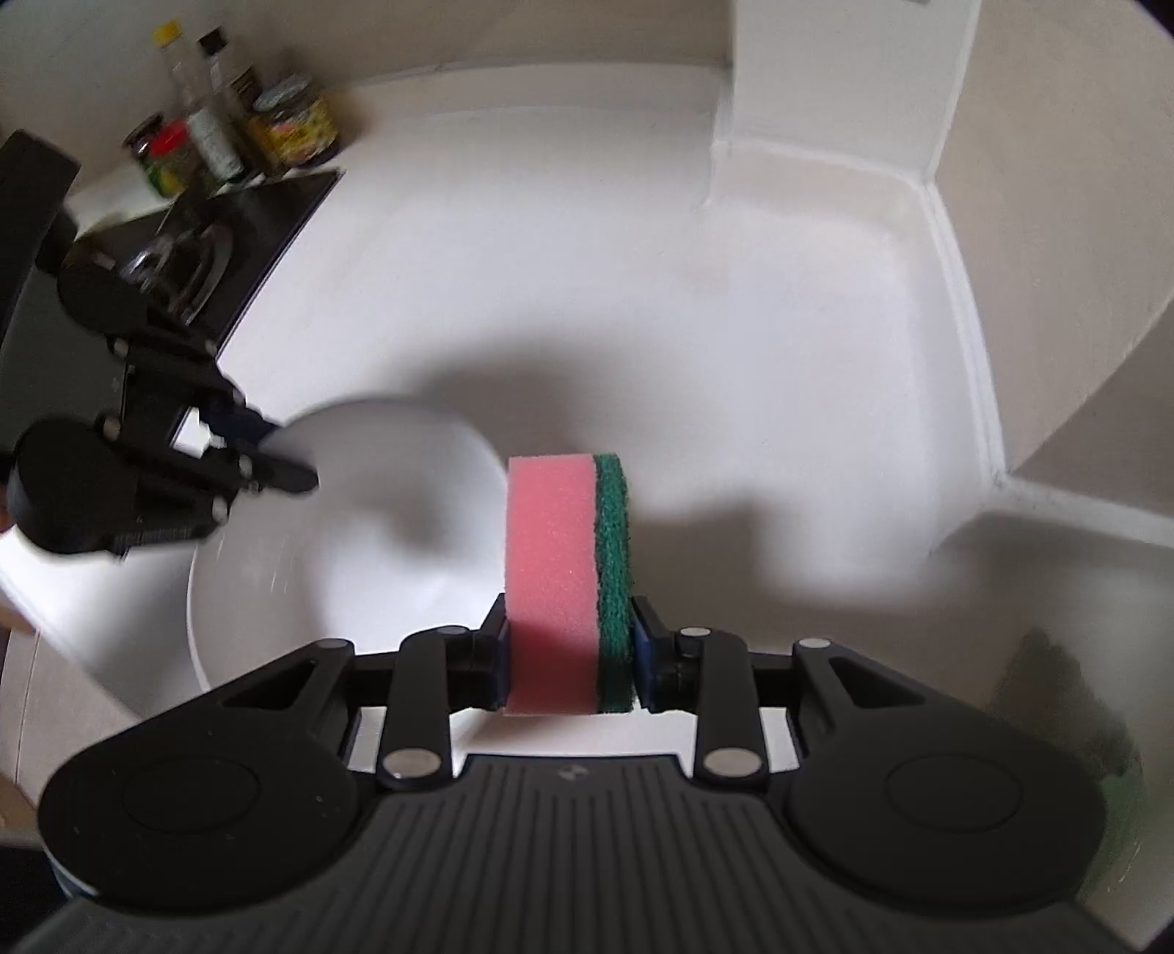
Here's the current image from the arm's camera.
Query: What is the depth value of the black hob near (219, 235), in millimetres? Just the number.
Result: 416
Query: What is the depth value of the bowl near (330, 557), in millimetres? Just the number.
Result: 243
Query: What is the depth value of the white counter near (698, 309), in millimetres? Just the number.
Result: 302
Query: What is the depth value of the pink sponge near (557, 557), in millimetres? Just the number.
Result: 126
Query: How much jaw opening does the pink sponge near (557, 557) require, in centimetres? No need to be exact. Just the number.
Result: 3
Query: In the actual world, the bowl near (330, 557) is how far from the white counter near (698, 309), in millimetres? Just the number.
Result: 240
